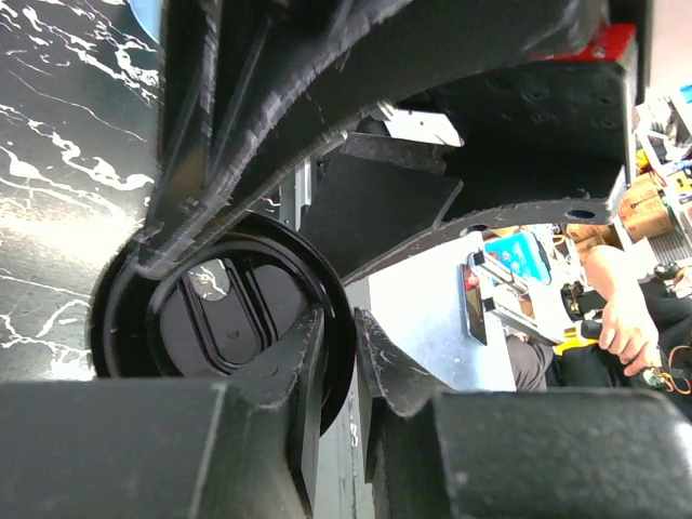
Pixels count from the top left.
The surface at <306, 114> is 306 mm above the tabletop.
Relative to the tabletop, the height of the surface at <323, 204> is 255 mm.
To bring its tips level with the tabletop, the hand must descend 255 mm.
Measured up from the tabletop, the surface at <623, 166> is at 348 mm.
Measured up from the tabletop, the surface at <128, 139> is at 0 mm.
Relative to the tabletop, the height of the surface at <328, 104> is 311 mm.
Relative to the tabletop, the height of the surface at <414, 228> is 290 mm.
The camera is 353 mm above the tabletop.
